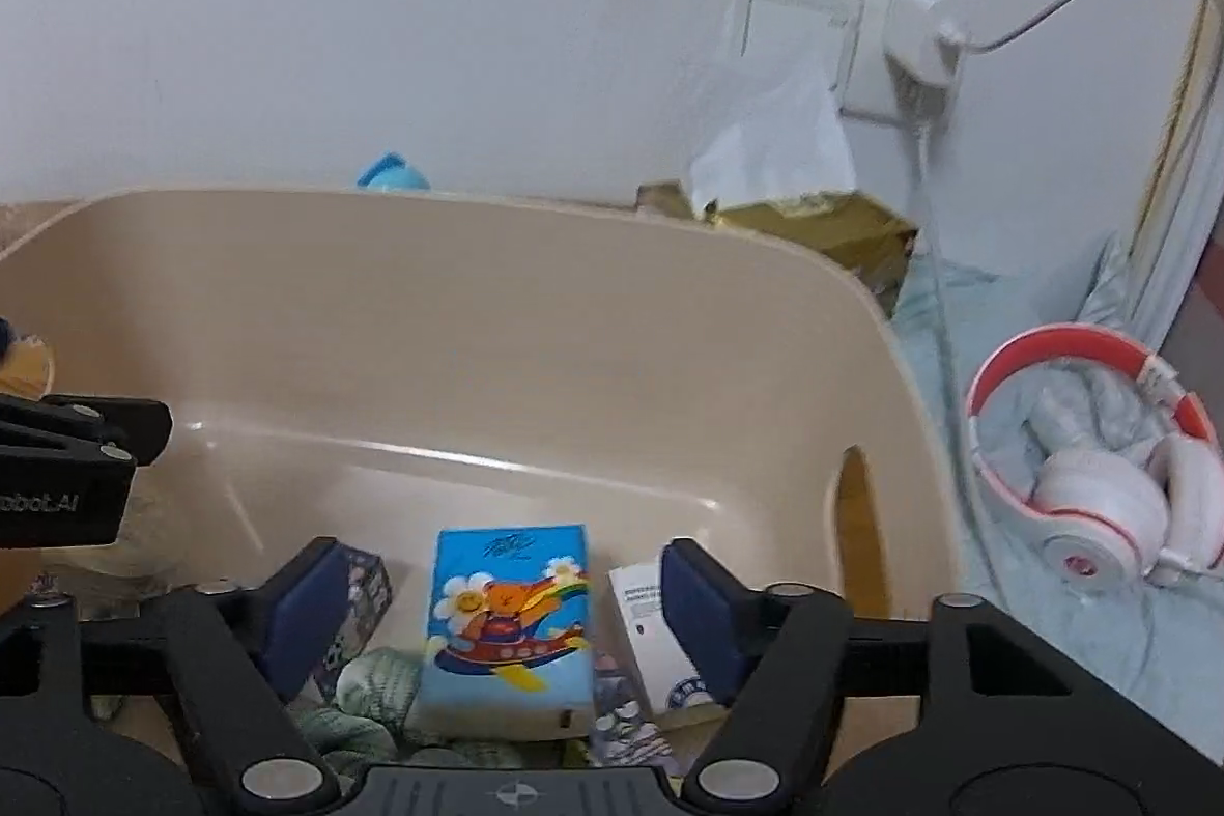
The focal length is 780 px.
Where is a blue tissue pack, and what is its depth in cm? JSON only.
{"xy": [508, 654], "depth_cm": 20.8}
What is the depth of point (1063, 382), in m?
0.44
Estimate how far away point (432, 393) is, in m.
0.32
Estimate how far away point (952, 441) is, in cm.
42.0
